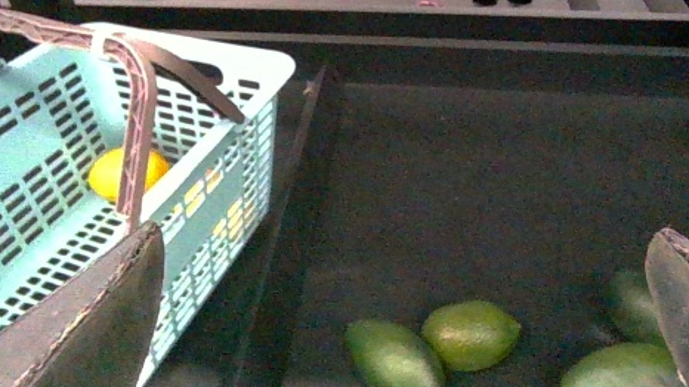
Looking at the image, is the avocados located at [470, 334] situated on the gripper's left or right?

Right.

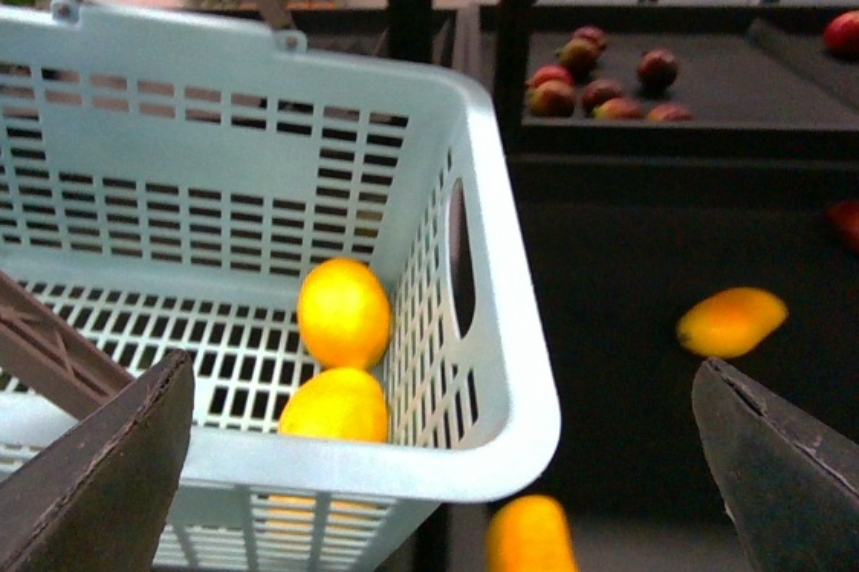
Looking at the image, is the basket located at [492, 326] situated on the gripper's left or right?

Right.

